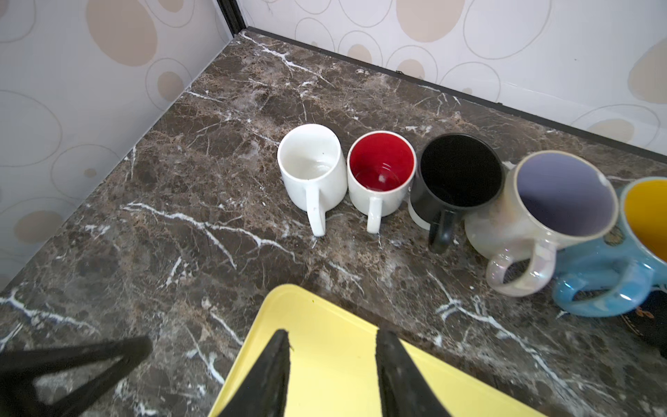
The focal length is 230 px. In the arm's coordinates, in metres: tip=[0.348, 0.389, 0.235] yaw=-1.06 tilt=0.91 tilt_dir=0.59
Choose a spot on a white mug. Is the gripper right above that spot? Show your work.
White mug: at (312, 169)
Where the gripper would land: (348, 327)
Offset right in the image ≈ -0.048 m
Offset up in the image ≈ 0.206 m
Image right, in the arm's axes = (cos(yaw), sin(yaw)) = (cos(-1.06), sin(-1.06)) = (0.489, -0.872)
Image up, in the arm's axes = (-sin(yaw), cos(yaw)) = (0.872, 0.489)
Move = offset right × image right + offset up × image up = -0.048 × (0.489, -0.872) + 0.206 × (0.872, 0.489) = (0.156, 0.143) m
Goal = tip + move = (0.348, 0.389) + (0.156, 0.143) = (0.504, 0.532) m
Distance to move = √(0.156² + 0.143²) = 0.212 m
Lined up (within 0.02 m)? 0.212 ≥ 0.02, so no
